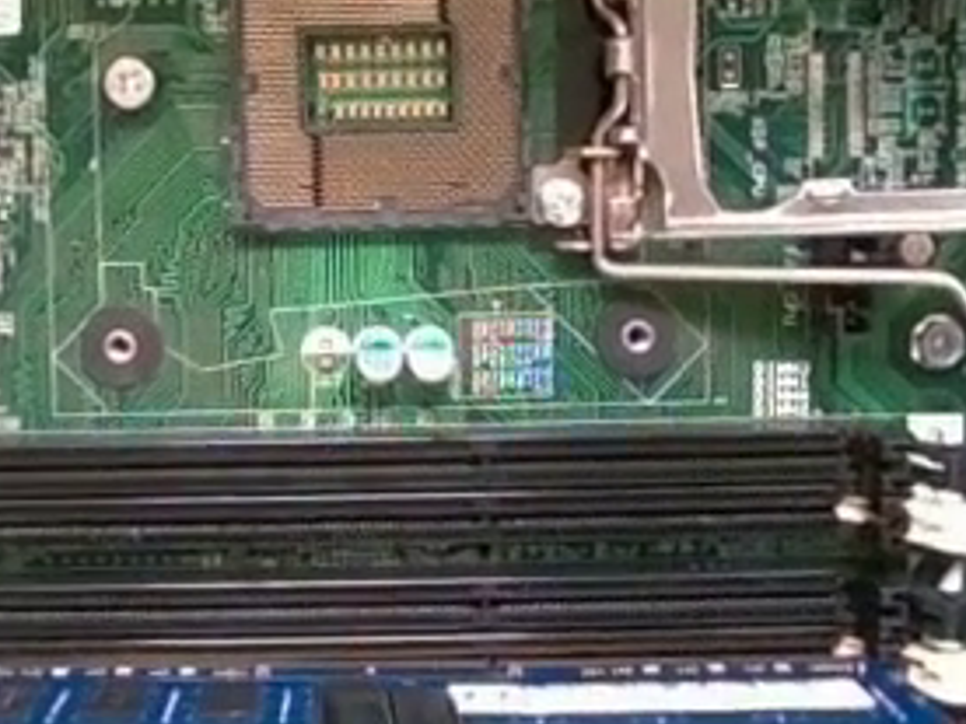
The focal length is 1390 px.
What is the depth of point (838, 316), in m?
0.196
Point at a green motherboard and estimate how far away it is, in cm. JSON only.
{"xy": [43, 288], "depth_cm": 20.2}
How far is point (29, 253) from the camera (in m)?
0.202
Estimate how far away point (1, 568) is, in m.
0.199
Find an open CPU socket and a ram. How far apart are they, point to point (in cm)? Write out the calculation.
Open CPU socket: at (383, 75), depth ≈ 19.8 cm
Ram: at (173, 708), depth ≈ 19.0 cm
Offset in the image plane ≈ 9.3 cm
Depth offset = 19.8 − 19.0 = 0.8 cm
Total distance = √(offset in the image plane² + depth offset²) = √(9.3² + 0.8²) = 9.3 cm
